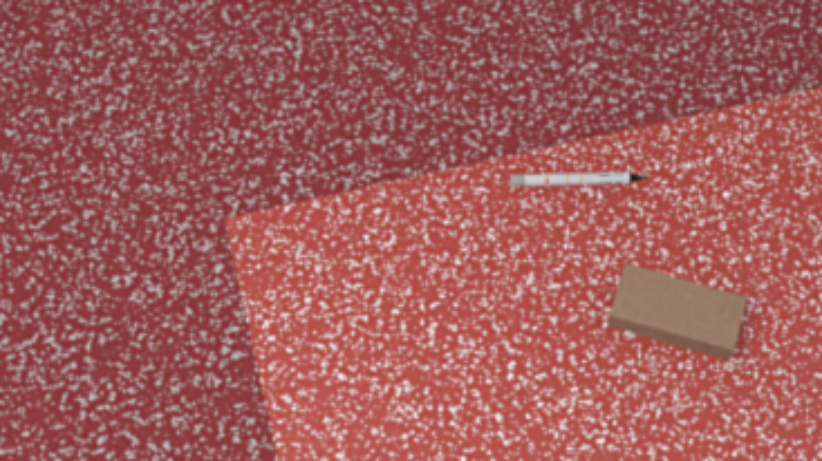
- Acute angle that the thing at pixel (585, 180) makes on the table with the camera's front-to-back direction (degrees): 89°
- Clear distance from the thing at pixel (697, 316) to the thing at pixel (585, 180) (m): 0.078 m
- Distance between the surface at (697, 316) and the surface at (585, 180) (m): 0.143 m
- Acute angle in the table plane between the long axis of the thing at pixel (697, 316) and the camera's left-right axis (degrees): 18°
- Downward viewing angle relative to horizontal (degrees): 59°
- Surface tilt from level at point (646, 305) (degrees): 0°
